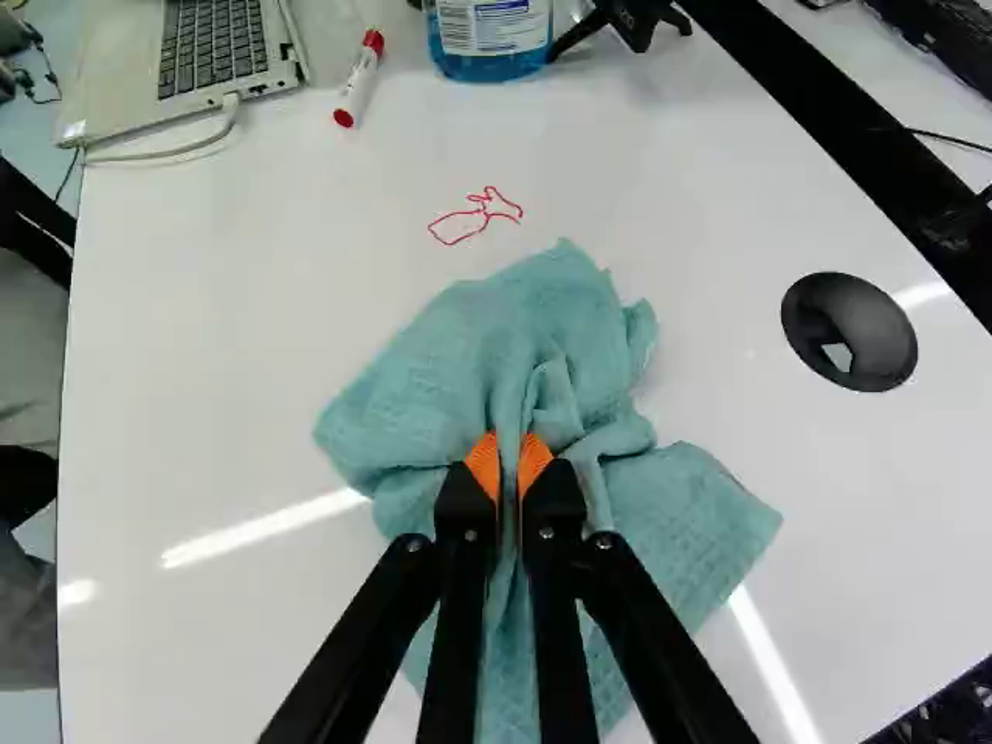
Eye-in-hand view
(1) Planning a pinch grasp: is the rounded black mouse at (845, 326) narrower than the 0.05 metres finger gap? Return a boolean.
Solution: False
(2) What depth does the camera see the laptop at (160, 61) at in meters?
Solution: Roughly 0.323 metres from the viewpoint.
